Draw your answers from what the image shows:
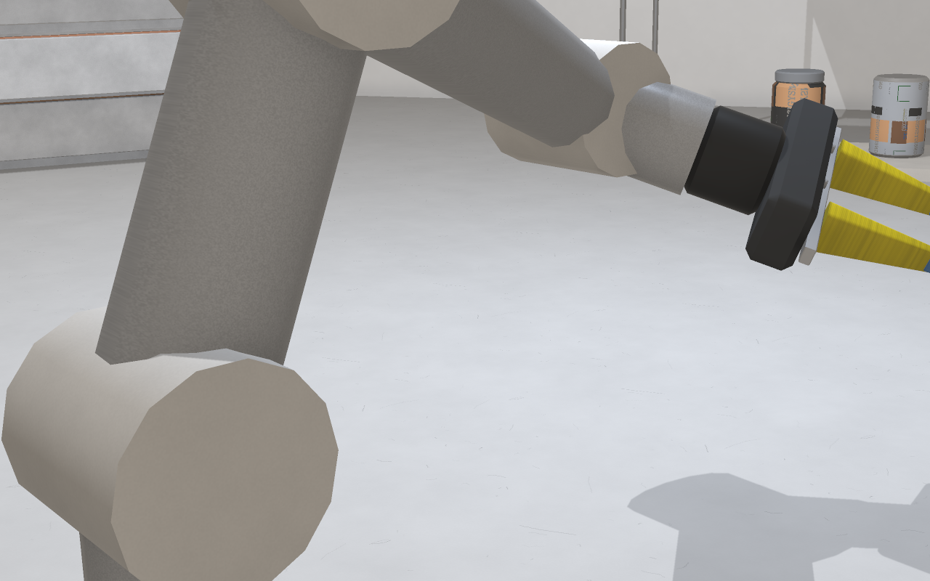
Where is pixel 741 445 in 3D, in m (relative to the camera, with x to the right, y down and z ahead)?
(0.176, 0.099, 0.815)

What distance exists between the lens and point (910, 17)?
7.722ft

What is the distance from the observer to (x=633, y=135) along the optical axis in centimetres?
67.1

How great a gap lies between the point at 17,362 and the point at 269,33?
72.4cm

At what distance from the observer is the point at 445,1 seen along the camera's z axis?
36.8 cm

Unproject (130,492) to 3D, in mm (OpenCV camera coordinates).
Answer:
(-87, 52, 333)

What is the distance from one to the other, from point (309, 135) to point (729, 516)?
0.437m

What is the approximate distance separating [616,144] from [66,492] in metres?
0.393

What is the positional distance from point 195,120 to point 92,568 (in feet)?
0.436

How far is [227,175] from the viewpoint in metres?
0.352

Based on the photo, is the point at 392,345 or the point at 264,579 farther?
the point at 392,345

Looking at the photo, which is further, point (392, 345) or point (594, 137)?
point (392, 345)

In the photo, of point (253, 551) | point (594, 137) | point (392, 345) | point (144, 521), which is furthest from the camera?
point (392, 345)

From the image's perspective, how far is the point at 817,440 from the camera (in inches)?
32.34

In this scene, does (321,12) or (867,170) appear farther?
(867,170)

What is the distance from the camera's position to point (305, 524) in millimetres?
372

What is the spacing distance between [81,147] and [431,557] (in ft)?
4.648

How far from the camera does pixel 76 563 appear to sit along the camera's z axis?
0.670 metres

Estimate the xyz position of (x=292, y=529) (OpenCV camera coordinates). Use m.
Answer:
(-0.050, 0.069, 0.369)

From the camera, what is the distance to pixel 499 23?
1.557 ft

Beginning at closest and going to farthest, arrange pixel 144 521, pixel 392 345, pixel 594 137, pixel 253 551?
pixel 144 521
pixel 253 551
pixel 594 137
pixel 392 345

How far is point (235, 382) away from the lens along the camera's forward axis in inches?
13.66

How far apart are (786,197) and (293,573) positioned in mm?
314
